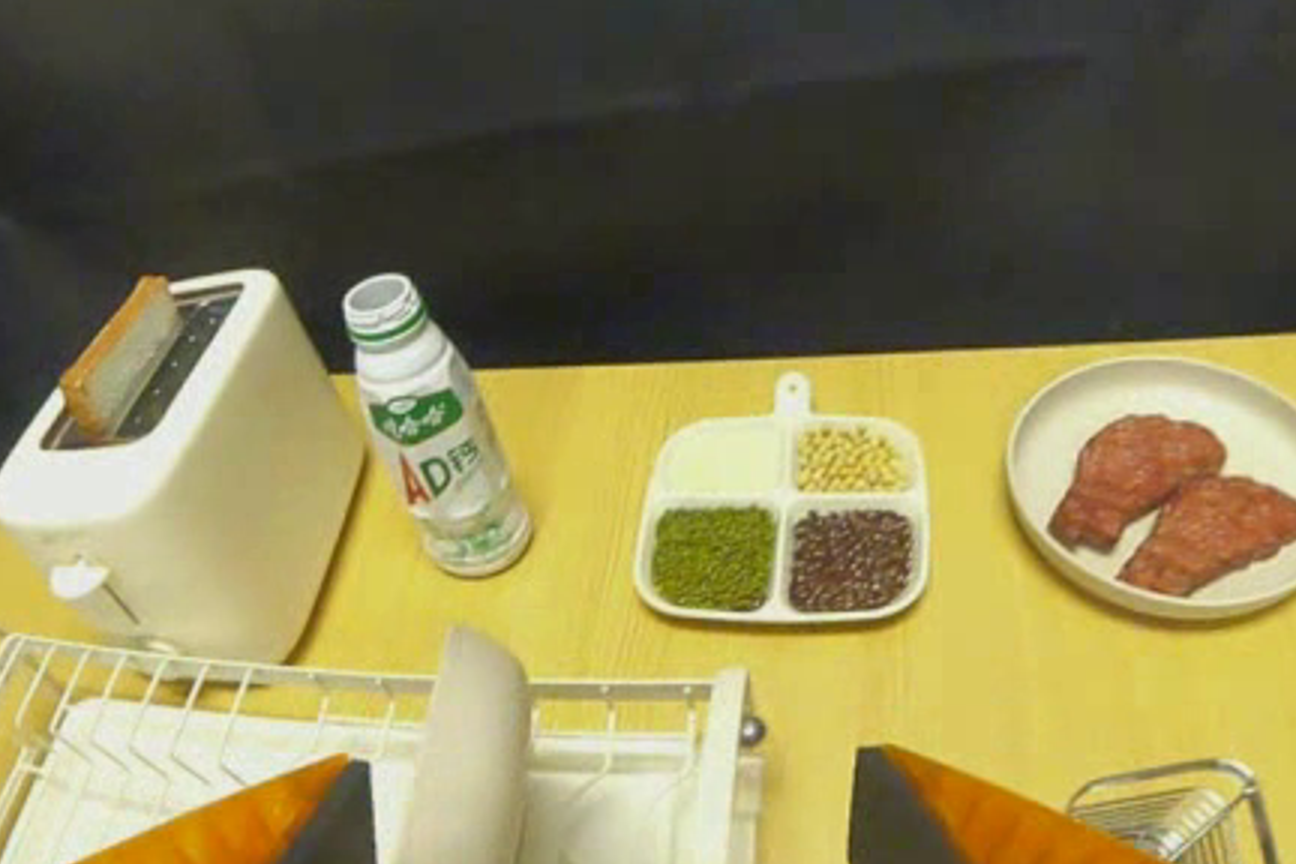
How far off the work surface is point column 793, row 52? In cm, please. ~23.1 centimeters
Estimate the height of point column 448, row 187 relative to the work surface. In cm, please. ~15.7 centimeters
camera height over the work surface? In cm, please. ~41.1 centimeters
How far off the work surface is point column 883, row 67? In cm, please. ~21.4 centimeters
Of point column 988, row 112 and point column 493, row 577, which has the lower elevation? Point column 493, row 577
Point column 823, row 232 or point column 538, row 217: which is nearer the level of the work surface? Point column 823, row 232
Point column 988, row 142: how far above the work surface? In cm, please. ~14.8 centimeters
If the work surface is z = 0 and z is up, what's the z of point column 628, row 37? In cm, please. ~25.6 centimeters
